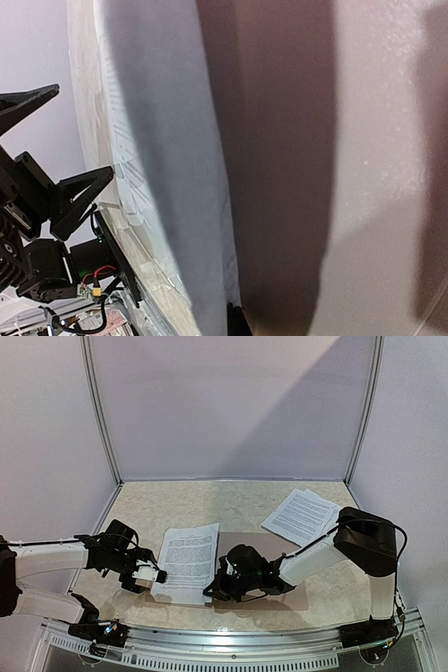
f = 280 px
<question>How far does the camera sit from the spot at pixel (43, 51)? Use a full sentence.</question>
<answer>The camera is separated from the spot at pixel (43, 51) by 16.0 in.</answer>
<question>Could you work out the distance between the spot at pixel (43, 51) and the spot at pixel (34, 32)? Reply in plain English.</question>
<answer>Straight-line distance, the spot at pixel (43, 51) to the spot at pixel (34, 32): 1.7 in.</answer>
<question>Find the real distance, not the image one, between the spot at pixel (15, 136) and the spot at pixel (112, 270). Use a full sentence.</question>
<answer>The spot at pixel (15, 136) and the spot at pixel (112, 270) sit about 12.5 in from each other.</answer>
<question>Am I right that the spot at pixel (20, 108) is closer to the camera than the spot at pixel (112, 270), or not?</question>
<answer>yes</answer>
